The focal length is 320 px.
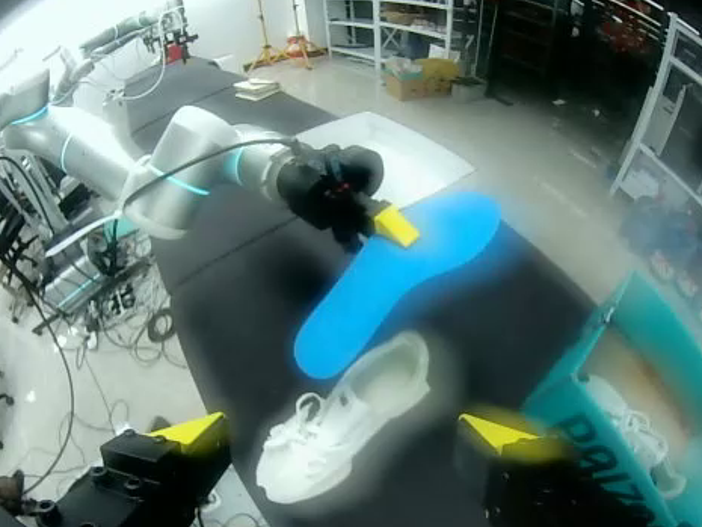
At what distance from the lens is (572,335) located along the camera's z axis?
18.93 inches

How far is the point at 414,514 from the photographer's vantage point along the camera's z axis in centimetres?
32.6

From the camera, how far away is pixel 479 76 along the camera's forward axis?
9.848ft

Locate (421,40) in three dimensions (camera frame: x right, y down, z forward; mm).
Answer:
(839, -2714, 3078)

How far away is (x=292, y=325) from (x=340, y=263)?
152 millimetres

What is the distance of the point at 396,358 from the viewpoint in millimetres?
395

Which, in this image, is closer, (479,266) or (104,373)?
(479,266)

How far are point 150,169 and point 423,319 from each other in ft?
1.560

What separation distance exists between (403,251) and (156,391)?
4.685 ft

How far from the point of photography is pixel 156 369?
126.1cm

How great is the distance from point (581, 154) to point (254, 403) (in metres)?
3.393

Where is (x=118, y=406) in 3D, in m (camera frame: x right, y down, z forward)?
(-1.130, 0.650, 1.121)

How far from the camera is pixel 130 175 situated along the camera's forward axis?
0.344 meters

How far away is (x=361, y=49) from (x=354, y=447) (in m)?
5.166

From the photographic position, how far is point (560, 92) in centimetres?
361.9

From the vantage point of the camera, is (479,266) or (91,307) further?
(91,307)

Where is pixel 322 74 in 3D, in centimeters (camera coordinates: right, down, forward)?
(-35.8, -248.7, 364.8)

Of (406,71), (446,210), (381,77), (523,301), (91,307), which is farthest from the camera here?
(381,77)

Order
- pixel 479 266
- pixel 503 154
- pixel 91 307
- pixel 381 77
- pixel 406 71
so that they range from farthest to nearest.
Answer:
pixel 381 77 > pixel 406 71 > pixel 503 154 > pixel 91 307 > pixel 479 266

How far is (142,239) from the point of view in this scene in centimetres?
170.9

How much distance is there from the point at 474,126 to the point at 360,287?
286.9cm

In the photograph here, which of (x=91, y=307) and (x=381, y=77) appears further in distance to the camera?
(x=381, y=77)

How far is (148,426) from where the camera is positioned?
107.4 cm
